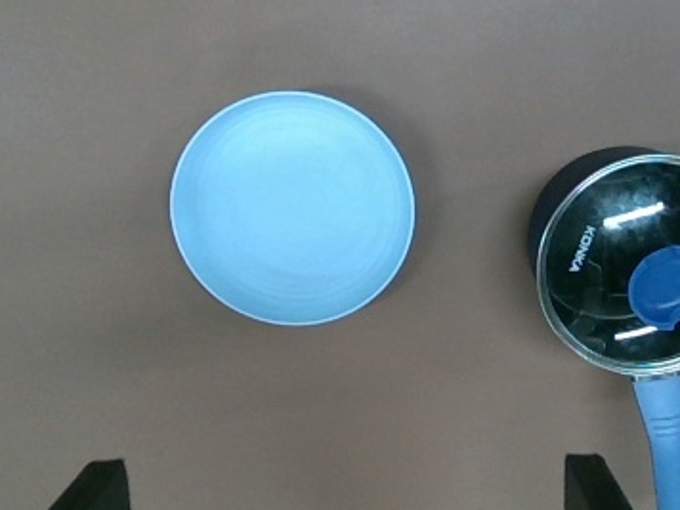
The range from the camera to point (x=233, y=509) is 0.704 metres.
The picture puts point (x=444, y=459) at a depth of 0.675 metres.
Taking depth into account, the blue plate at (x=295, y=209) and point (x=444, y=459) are 0.263 metres apart.
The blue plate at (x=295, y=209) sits 0.630 metres from the camera.
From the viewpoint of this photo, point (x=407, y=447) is 0.675 metres away.
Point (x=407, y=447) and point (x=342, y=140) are 0.282 metres apart.
